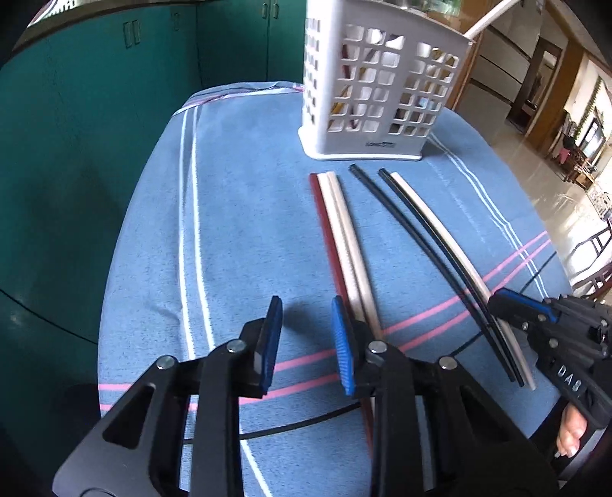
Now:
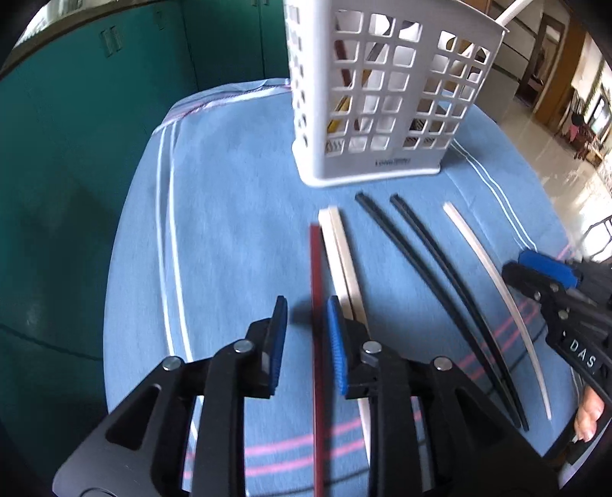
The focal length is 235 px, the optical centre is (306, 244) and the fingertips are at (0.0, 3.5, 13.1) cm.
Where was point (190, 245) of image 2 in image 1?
[210, 194]
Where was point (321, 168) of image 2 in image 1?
[324, 142]
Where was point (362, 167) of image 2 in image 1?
[356, 146]
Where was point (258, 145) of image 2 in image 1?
[271, 128]
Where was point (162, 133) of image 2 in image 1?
[185, 114]
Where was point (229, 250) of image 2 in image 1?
[245, 196]
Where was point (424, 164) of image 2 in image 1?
[407, 150]
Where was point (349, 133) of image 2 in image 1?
[347, 115]
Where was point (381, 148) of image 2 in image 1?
[372, 130]
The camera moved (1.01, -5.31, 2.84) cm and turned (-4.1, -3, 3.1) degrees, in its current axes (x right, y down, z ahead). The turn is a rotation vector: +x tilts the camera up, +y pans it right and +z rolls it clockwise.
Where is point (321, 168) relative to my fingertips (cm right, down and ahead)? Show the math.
Match in image 1: (324, 142)
Lens distortion: too large to triangulate
Depth ≈ 16.7 cm
Right of the camera ≈ 1.1 cm
Down from the camera ≈ -5.6 cm
From the fingertips = (right, down, depth) − fingertips = (1.1, -5.6, 16.7) − (0.0, 3.5, 13.1) = (1.1, -9.1, 3.6) cm
Between the fingers? no
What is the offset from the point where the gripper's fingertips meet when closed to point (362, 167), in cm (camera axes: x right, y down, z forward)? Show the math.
Match in image 1: (356, 146)
Lens distortion: too large to triangulate
Depth ≈ 17.5 cm
Right of the camera ≈ 4.4 cm
Down from the camera ≈ -6.1 cm
From the fingertips = (right, down, depth) − fingertips = (4.4, -6.1, 17.5) − (0.0, 3.5, 13.1) = (4.4, -9.6, 4.4) cm
Between the fingers? no
